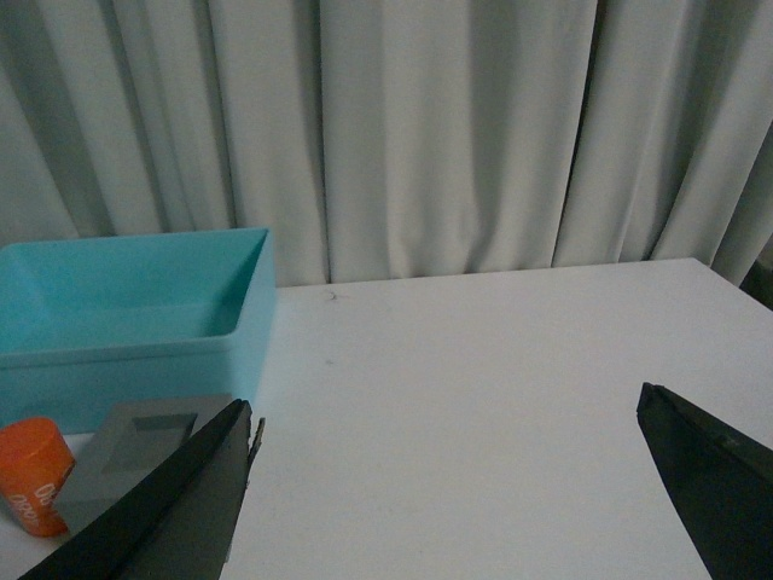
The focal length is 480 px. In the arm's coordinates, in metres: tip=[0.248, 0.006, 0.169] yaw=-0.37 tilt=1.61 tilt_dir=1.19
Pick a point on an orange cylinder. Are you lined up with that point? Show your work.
Orange cylinder: at (33, 475)
Spot straight below the gripper: below the image
Offset right in the image: about -0.263 m
Offset up in the image: about 0.162 m
Image right, in the arm's axes = (cos(yaw), sin(yaw)) = (cos(-0.37), sin(-0.37)) = (0.932, -0.362)
Image up, in the arm's axes = (-sin(yaw), cos(yaw)) = (0.362, 0.932)
Move = offset right * image right + offset up * image up = -0.263 * (0.932, -0.362) + 0.162 * (0.362, 0.932) = (-0.186, 0.246) m
Goal = tip + move = (0.248, 0.006) + (-0.186, 0.246) = (0.062, 0.252) m
Distance to move = sqrt((-0.186)^2 + 0.246^2) = 0.308 m
Lined up (within 0.02 m)? 0.308 >= 0.02, so no
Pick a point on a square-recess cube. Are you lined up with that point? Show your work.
Square-recess cube: at (139, 441)
Spot straight below the gripper: below the image
Offset right in the image: about -0.200 m
Offset up in the image: about 0.189 m
Image right, in the arm's axes = (cos(yaw), sin(yaw)) = (cos(-0.37), sin(-0.37)) = (0.932, -0.362)
Image up, in the arm's axes = (-sin(yaw), cos(yaw)) = (0.362, 0.932)
Move = offset right * image right + offset up * image up = -0.200 * (0.932, -0.362) + 0.189 * (0.362, 0.932) = (-0.118, 0.249) m
Goal = tip + move = (0.248, 0.006) + (-0.118, 0.249) = (0.130, 0.255) m
Distance to move = sqrt((-0.118)^2 + 0.249^2) = 0.276 m
Lined up (within 0.02 m)? 0.276 >= 0.02, so no
